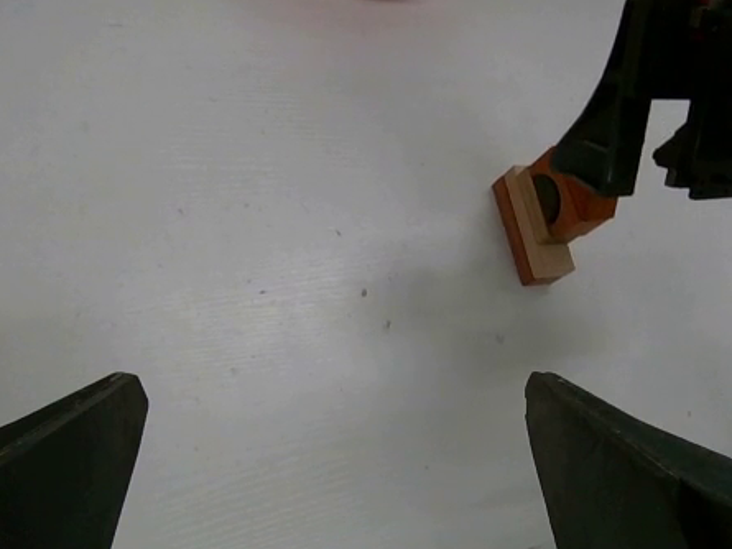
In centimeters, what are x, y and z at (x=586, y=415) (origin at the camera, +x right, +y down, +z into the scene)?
(3.9, 2.5, 11.2)

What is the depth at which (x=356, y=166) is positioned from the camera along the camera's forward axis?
0.478 meters

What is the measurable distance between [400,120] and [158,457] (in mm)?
310

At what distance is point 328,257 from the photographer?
43.9cm

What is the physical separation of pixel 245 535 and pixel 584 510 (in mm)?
278

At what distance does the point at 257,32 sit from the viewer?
0.493 m

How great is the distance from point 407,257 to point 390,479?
0.157 meters

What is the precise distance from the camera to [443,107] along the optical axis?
1.760 feet

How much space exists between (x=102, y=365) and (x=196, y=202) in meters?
0.121

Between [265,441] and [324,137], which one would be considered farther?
[324,137]

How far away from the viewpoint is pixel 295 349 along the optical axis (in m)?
0.403

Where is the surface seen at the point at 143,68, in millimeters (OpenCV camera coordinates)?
(-151, -140, 443)

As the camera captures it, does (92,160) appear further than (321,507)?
Yes

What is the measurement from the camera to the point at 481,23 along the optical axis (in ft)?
1.959

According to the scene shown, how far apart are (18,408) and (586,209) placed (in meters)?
0.368

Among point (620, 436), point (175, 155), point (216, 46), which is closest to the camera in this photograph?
point (620, 436)

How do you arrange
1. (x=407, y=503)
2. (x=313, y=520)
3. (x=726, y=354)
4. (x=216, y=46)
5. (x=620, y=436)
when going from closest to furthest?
(x=620, y=436)
(x=313, y=520)
(x=407, y=503)
(x=216, y=46)
(x=726, y=354)

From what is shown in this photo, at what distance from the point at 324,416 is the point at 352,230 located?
134 mm

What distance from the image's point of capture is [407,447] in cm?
40.5

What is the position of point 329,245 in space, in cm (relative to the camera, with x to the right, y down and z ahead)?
(-2.5, -1.9, 44.3)

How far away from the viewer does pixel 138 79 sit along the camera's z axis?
437 mm

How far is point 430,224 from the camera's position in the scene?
48.3 centimetres

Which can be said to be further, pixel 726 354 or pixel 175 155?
pixel 726 354
